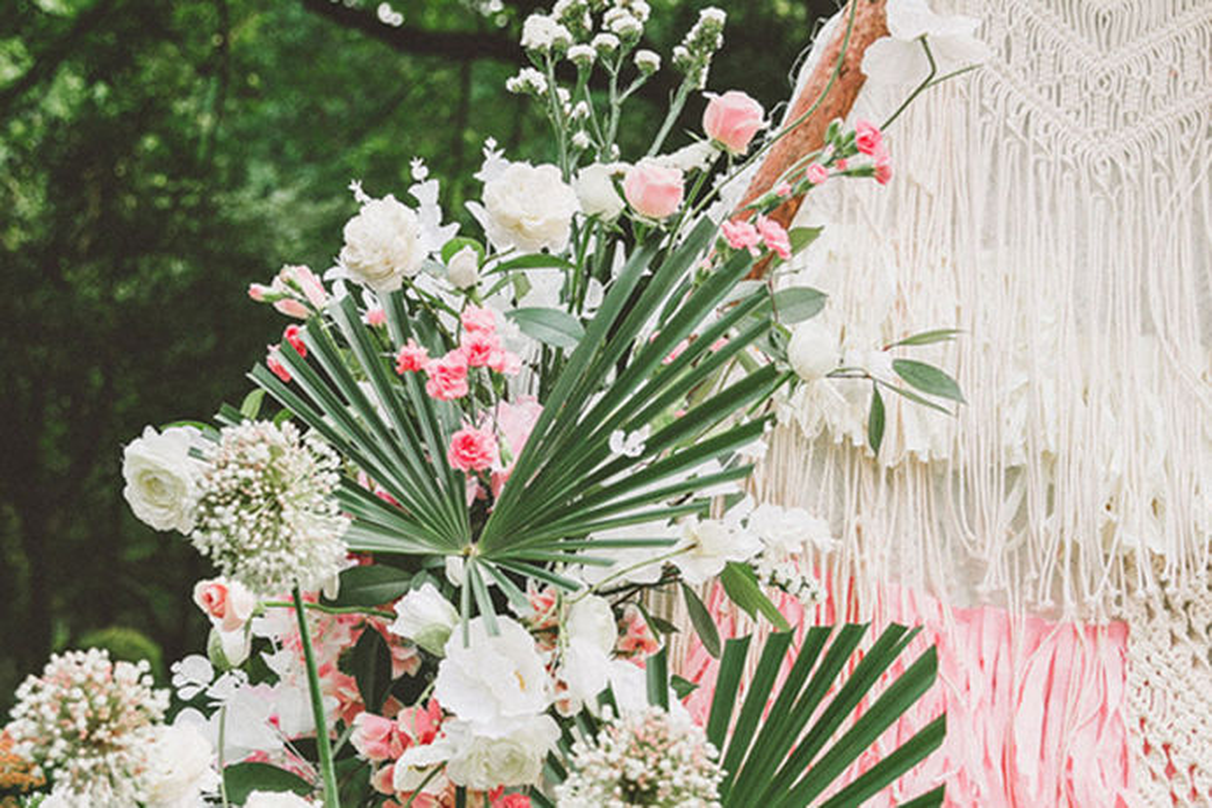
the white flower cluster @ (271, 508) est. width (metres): 0.1
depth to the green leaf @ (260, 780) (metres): 1.4
